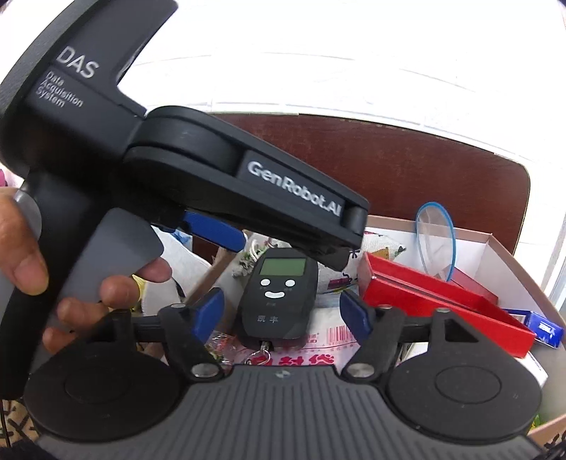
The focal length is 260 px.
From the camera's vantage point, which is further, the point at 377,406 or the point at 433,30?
the point at 433,30

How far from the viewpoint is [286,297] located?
0.550 ft

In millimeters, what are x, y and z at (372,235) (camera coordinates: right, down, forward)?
(87, 2, 252)

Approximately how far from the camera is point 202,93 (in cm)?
33.3

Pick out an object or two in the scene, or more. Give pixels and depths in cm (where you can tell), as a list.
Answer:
- scale (278, 299): 16.7 cm
- small blue box (546, 327)

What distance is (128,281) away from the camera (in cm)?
9.7

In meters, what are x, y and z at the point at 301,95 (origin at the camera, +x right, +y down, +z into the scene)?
(0.023, -0.187, 0.324)

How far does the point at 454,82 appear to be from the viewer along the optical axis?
11.15 inches

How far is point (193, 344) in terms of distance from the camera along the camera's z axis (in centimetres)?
6.7

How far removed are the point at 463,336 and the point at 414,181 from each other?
0.280 meters

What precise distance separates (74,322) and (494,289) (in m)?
0.375

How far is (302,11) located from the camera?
276 millimetres

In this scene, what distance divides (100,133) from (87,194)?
0.088ft

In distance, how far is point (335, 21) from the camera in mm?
277

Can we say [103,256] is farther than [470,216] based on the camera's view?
No

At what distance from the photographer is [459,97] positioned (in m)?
0.291

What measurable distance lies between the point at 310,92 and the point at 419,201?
0.206 m
